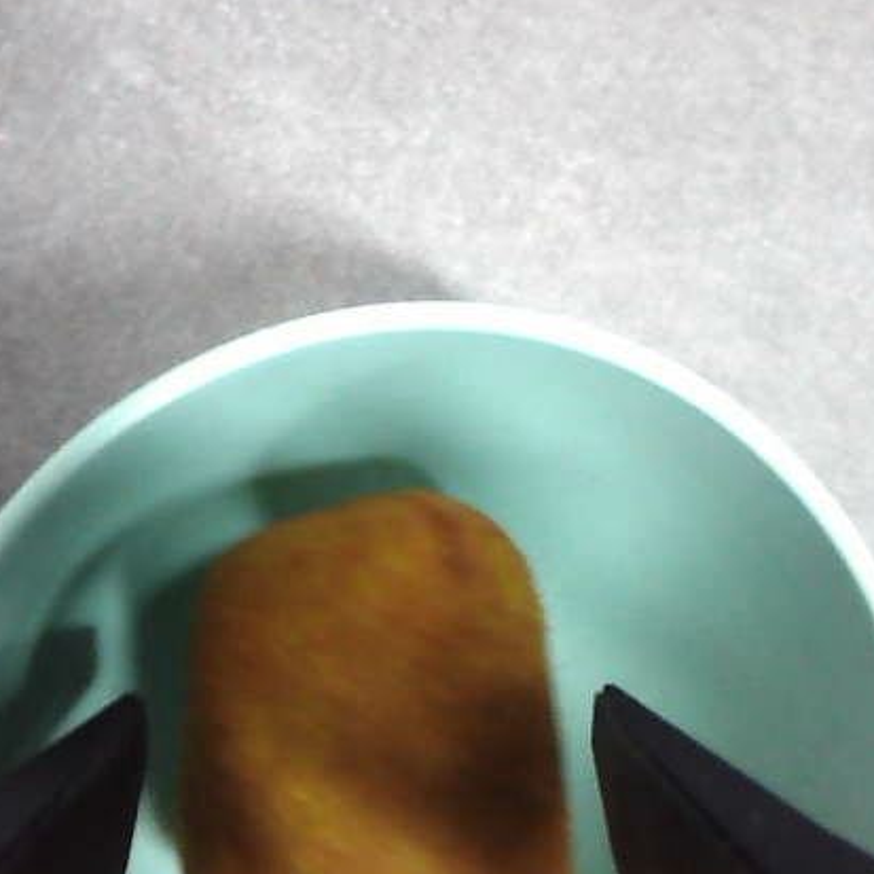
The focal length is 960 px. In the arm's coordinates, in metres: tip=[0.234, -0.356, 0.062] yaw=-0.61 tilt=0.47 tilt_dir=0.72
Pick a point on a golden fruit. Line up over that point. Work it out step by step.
Golden fruit: at (375, 748)
Spot straight below the gripper: (381, 718)
Gap right in the picture ≈ -0.002 m
Gap up in the picture ≈ -0.002 m
Picture right, in the arm's axes = (cos(yaw), sin(yaw)) = (cos(-0.61), sin(-0.61)) = (0.820, -0.573)
Picture up, in the arm's axes = (-sin(yaw), cos(yaw)) = (0.573, 0.820)
Move = gap right * picture right + gap up * picture up = -0.002 * (0.820, -0.573) + (-0.002) * (0.573, 0.820) = (-0.003, 0.000) m
Target = tip + move = (0.234, -0.356) + (-0.003, 0.000) = (0.231, -0.356) m
Length of the move = sqrt((-0.003)^2 + 0.000^2) = 0.003 m
Lined up before moving (within 0.02 m)? 0.003 < 0.02, so yes
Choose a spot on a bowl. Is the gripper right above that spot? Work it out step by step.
Bowl: at (697, 532)
Spot straight below the gripper: (381, 718)
Gap right in the picture ≈ 0.043 m
Gap up in the picture ≈ 0.024 m
Picture right, in the arm's axes = (cos(yaw), sin(yaw)) = (cos(-0.61), sin(-0.61)) = (0.820, -0.573)
Picture up, in the arm's axes = (-sin(yaw), cos(yaw)) = (0.573, 0.820)
Move = gap right * picture right + gap up * picture up = 0.043 * (0.820, -0.573) + 0.024 * (0.573, 0.820) = (0.049, -0.005) m
Target = tip + move = (0.234, -0.356) + (0.049, -0.005) = (0.283, -0.361) m
Length of the move = sqrt(0.049^2 + (-0.005)^2) = 0.049 m
Lined up (within 0.02 m)? 0.049 >= 0.02, so no
